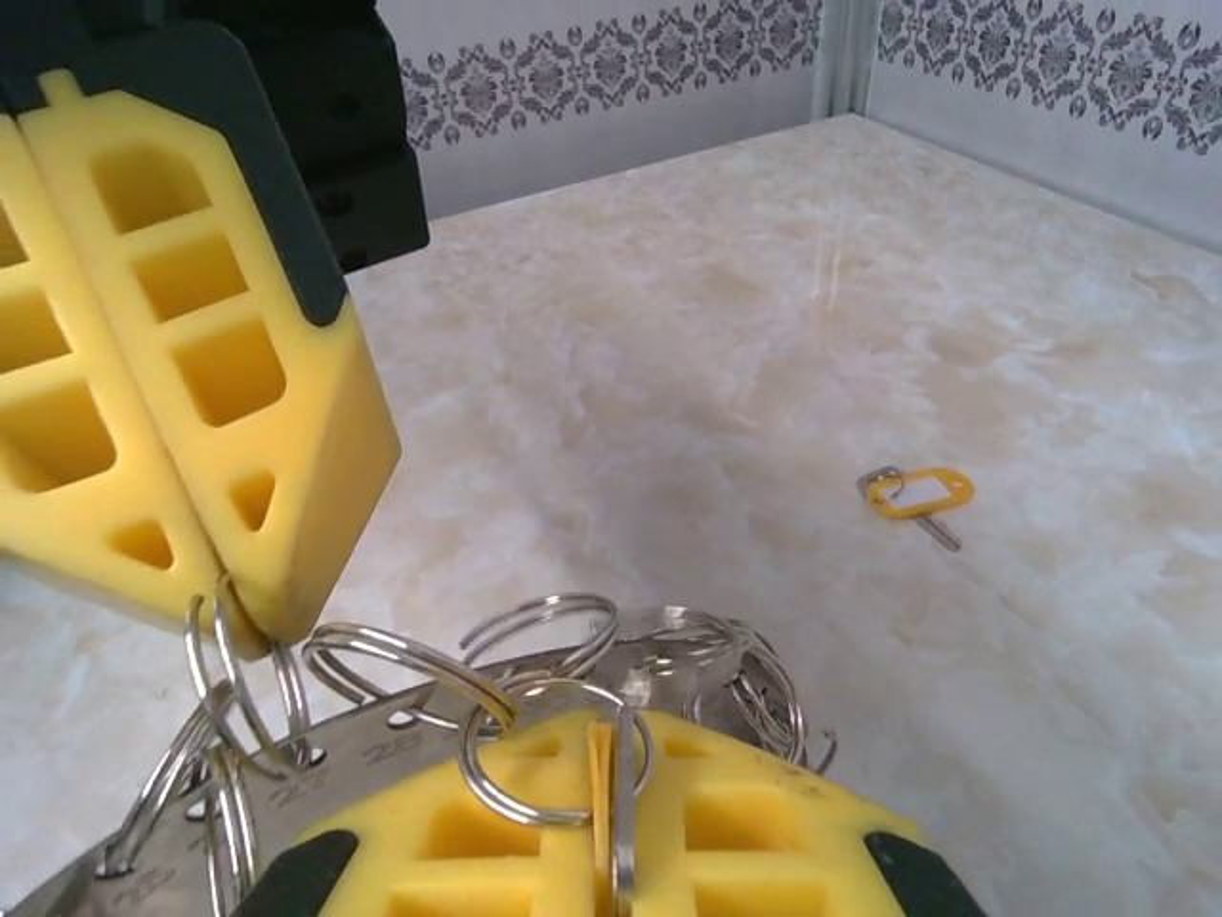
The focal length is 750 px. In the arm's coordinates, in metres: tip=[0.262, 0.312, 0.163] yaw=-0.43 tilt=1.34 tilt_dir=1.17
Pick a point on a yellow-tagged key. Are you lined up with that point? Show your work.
Yellow-tagged key: at (917, 491)
Spot straight below the gripper: below the picture
Gap right in the picture ≈ 0.122 m
Gap up in the picture ≈ 0.197 m
Picture right, in the arm's axes = (cos(yaw), sin(yaw)) = (cos(-0.43), sin(-0.43)) = (0.909, -0.417)
Picture up, in the arm's axes = (-sin(yaw), cos(yaw)) = (0.417, 0.909)
Move = gap right · picture right + gap up · picture up = 0.122 · (0.909, -0.417) + 0.197 · (0.417, 0.909) = (0.193, 0.128) m
Target = tip + move = (0.262, 0.312) + (0.193, 0.128) = (0.455, 0.440) m
Length of the move = √(0.193² + 0.128²) = 0.232 m
Lined up (within 0.02 m)? 0.232 ≥ 0.02, so no
